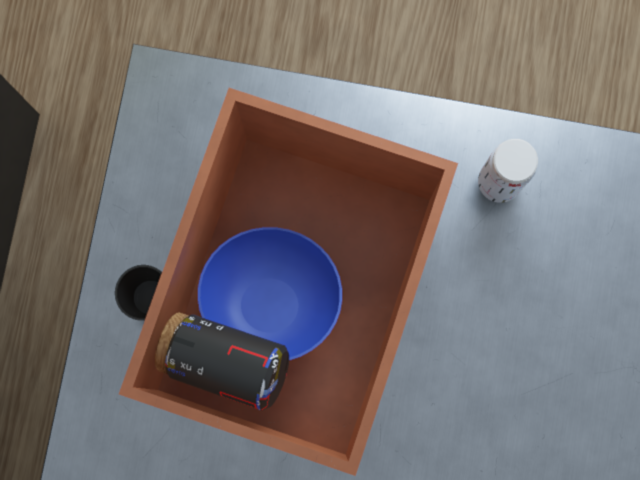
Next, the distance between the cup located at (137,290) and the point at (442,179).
0.47 meters.
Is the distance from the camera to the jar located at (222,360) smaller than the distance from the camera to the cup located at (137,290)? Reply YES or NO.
YES.
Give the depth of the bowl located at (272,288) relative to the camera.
1.59 meters.
